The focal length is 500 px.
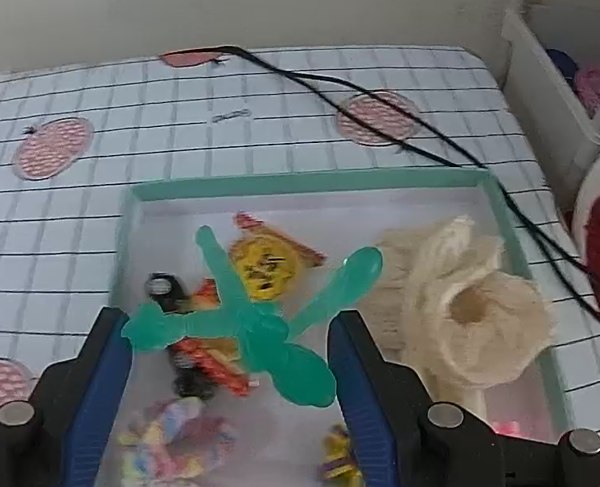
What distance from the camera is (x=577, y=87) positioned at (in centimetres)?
43.3

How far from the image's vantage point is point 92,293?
0.945ft

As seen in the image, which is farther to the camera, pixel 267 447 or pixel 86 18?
pixel 86 18

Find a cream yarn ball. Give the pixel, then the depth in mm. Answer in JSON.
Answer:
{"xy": [466, 315], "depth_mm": 238}

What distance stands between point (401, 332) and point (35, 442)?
0.639 feet

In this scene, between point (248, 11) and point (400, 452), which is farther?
point (248, 11)

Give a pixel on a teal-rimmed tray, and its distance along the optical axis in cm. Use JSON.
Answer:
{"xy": [297, 182], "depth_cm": 32.7}

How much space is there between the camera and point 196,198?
324 mm

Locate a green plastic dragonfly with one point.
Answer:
(256, 323)

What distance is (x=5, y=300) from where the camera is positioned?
280mm

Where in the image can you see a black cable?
(377,106)

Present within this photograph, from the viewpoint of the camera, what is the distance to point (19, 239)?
304 millimetres

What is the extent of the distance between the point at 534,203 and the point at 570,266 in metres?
0.056

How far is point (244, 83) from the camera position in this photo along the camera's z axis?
16.18 inches

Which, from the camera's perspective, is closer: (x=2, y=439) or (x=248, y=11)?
(x=2, y=439)

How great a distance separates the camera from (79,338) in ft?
0.894

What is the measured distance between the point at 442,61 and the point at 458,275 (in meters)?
0.271

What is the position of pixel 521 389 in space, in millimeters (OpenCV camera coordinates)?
(130, 86, 259)

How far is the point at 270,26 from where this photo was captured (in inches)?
19.14

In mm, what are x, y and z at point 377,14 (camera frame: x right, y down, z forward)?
(88, -235, 477)

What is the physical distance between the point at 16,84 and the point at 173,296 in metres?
0.305

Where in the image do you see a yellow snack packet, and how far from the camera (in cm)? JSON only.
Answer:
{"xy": [269, 263], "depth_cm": 26.4}
